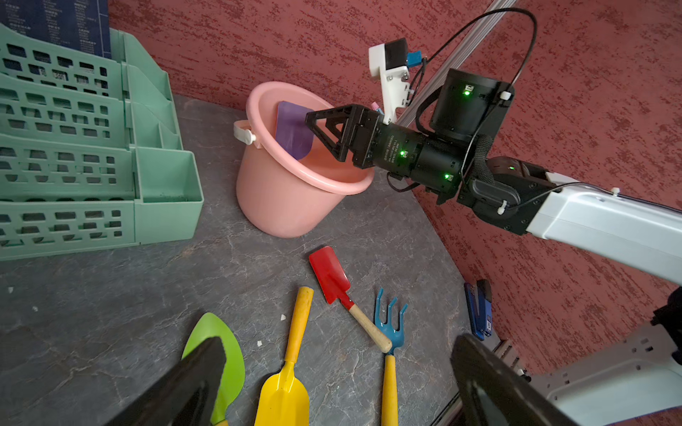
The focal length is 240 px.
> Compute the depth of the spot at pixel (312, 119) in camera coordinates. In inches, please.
13.0 in
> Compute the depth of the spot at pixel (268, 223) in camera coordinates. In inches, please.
15.7 in
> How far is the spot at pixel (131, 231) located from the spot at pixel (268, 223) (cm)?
17.3 cm
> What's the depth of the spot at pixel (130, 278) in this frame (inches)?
11.7 in
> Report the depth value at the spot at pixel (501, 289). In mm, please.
695 mm
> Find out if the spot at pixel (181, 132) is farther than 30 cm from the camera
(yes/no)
yes
